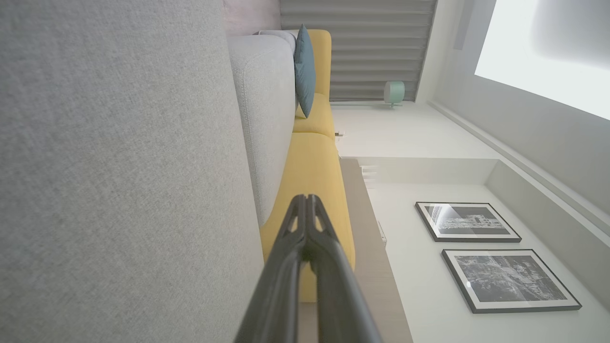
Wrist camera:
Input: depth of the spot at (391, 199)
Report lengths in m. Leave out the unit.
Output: 2.03
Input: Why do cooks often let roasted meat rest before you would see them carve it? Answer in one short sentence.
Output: Resting helps the meat hold on to its juices when it is cut.
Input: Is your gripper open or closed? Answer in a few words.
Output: It is closed
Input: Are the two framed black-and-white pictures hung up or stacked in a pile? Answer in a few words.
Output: Hung up on the wall
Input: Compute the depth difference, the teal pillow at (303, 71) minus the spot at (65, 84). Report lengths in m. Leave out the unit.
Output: 1.47
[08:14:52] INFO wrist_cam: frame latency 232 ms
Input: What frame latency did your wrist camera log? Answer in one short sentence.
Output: The wrist camera logged a frame latency of 232 ms.
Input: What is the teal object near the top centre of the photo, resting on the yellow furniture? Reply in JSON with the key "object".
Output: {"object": "pillow"}
